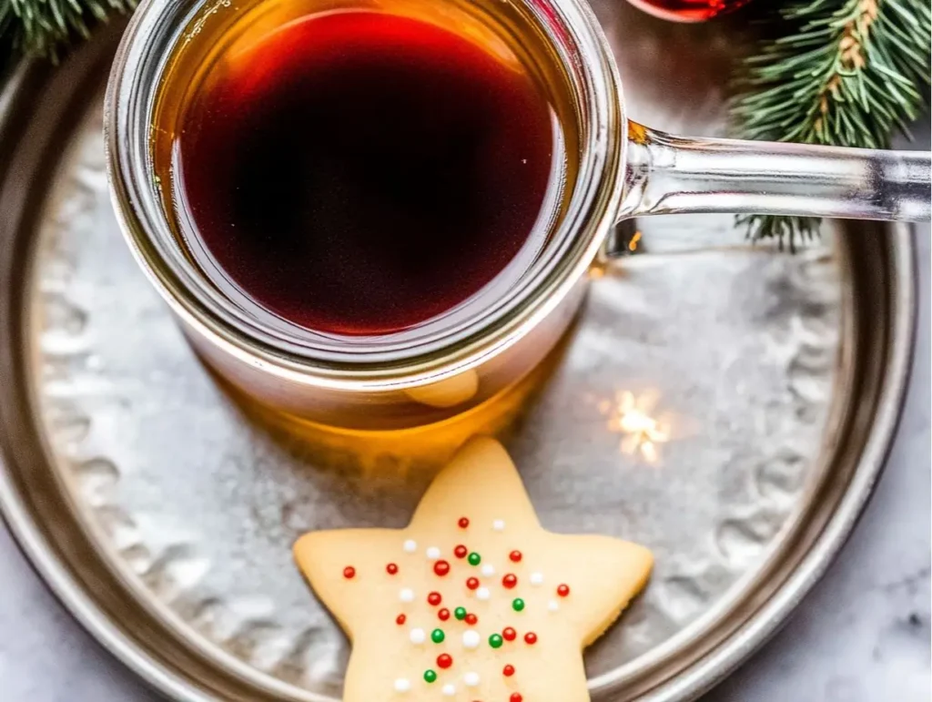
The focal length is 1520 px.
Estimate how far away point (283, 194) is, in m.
0.281
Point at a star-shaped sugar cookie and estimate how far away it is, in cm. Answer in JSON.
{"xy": [471, 592], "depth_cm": 29.8}
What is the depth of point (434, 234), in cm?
28.1
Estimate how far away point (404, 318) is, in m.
0.276
